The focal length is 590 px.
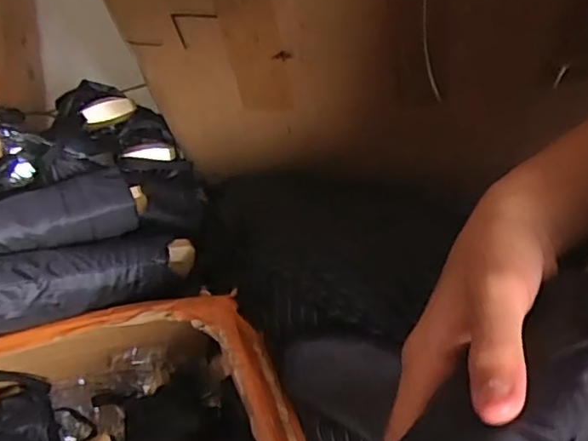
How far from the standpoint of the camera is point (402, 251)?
0.520m

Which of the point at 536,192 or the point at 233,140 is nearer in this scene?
the point at 536,192

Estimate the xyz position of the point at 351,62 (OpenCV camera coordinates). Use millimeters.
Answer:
(44, -120, 439)

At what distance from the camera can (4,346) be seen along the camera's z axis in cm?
43.8

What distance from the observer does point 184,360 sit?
54.7cm

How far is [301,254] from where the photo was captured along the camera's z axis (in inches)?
20.95

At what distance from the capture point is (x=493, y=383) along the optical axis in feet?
0.647

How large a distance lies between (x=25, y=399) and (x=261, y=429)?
24.2 centimetres

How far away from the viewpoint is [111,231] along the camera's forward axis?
1.586ft

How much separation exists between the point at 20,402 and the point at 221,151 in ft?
0.885

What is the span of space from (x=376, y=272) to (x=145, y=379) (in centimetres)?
22.6

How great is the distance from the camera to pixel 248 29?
423 millimetres

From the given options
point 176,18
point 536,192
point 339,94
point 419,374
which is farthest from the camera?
point 339,94

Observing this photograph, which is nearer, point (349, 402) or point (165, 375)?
point (349, 402)

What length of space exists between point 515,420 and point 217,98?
1.193 ft

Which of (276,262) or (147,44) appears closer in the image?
(147,44)

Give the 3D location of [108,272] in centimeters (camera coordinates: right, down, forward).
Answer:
(-13.7, 3.8, 44.9)

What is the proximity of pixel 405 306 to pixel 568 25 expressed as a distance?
255 mm

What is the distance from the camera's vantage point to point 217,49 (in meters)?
0.443

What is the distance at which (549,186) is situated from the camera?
0.932ft

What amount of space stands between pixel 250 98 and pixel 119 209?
0.446 feet

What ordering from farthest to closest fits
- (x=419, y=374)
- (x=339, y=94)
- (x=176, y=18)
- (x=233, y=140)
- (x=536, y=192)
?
(x=233, y=140) → (x=339, y=94) → (x=176, y=18) → (x=536, y=192) → (x=419, y=374)

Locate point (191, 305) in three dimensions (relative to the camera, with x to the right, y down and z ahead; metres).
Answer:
(-0.073, 0.061, 0.433)
